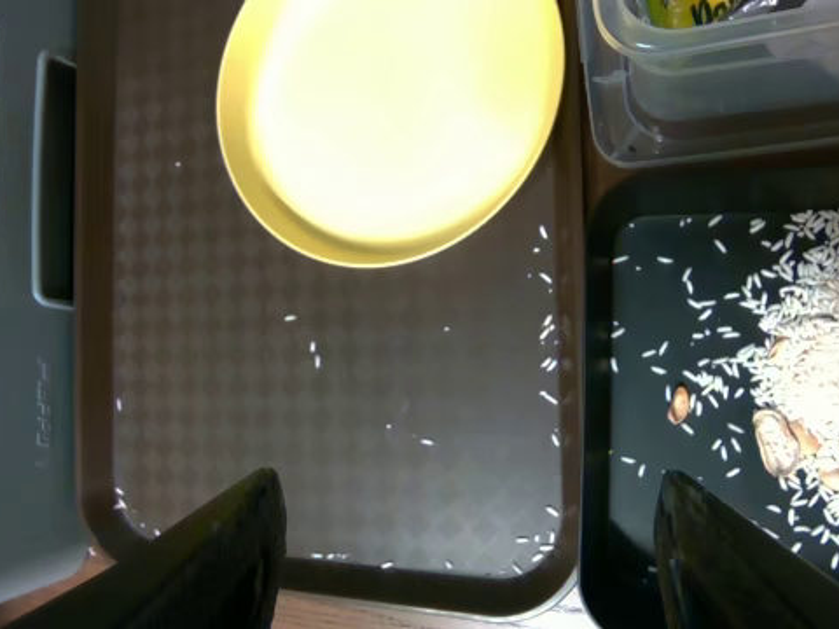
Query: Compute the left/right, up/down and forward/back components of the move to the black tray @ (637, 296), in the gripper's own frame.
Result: right: 7.8 centimetres, down: 2.9 centimetres and forward: 16.7 centimetres
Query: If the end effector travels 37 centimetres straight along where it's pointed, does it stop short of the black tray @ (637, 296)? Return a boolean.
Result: false
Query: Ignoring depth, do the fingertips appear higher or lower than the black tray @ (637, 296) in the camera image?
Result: lower
